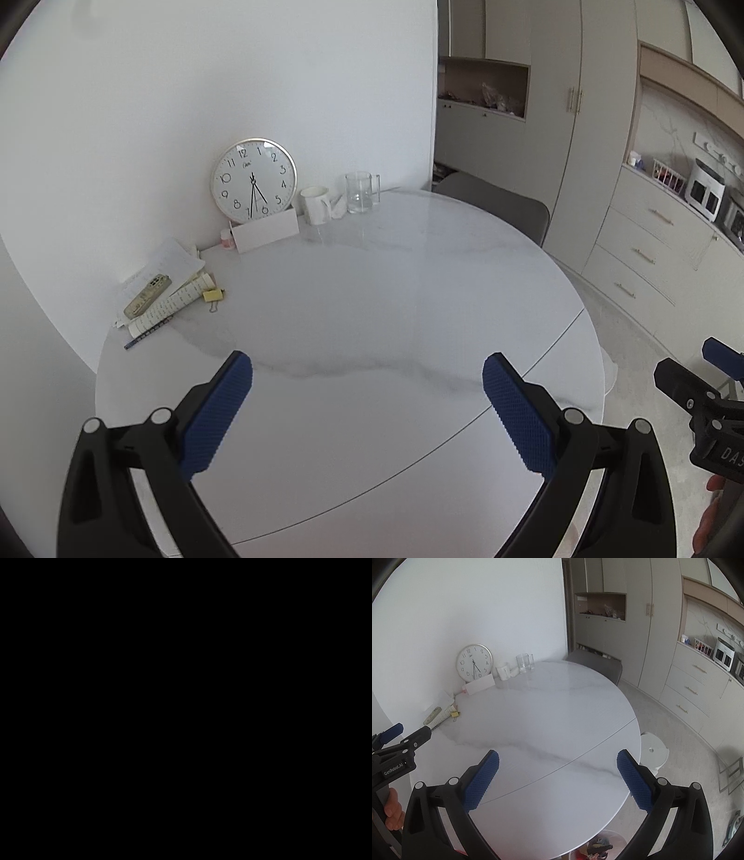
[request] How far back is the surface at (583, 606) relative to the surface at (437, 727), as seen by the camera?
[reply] Around 1.69 m.
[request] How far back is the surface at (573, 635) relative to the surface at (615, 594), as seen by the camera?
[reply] Around 1.12 m.
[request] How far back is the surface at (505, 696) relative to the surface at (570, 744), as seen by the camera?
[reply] Around 0.24 m.
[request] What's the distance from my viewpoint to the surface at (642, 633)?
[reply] Around 1.45 m.
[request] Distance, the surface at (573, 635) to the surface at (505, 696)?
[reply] Around 2.51 m.
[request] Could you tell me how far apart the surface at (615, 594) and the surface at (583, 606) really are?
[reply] Around 0.87 m.
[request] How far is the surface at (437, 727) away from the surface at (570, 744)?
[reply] Around 0.71 m.
